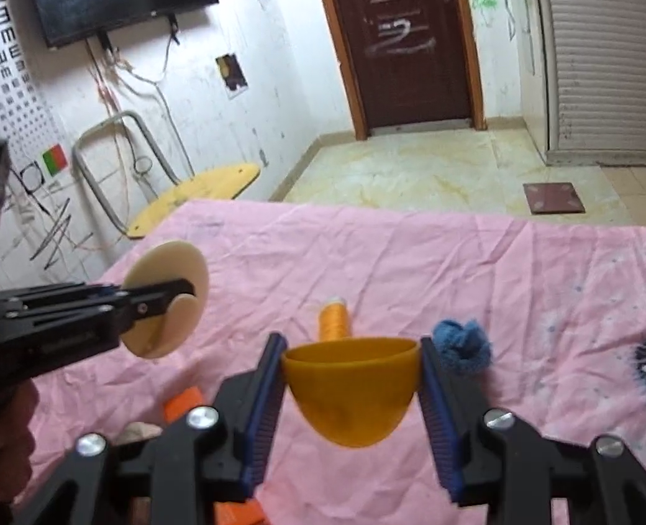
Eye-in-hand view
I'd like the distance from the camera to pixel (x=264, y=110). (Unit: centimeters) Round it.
200

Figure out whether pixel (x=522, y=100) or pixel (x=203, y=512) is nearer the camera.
pixel (x=203, y=512)

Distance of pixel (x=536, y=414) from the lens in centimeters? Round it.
15

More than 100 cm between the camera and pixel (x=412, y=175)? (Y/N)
Y.

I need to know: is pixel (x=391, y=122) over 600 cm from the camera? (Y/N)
N.

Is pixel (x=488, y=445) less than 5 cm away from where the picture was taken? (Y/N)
N.

